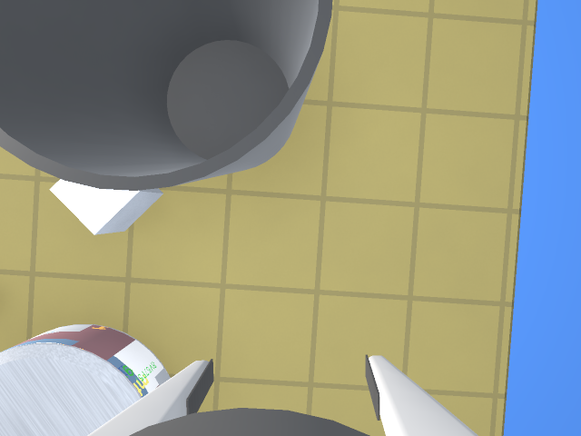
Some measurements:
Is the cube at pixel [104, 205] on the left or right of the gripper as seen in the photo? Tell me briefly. My answer: left.
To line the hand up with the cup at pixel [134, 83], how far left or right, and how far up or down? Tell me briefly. Go 0.061m to the left and 0.103m up.
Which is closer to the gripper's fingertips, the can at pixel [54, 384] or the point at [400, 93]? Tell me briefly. the can at pixel [54, 384]
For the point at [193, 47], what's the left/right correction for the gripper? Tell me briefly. From here, 0.045m to the left.
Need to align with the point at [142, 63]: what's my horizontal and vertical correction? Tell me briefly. Shift 0.059m to the left and 0.111m up.
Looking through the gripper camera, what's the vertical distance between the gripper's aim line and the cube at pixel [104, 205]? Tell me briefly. Move 0.055m up.
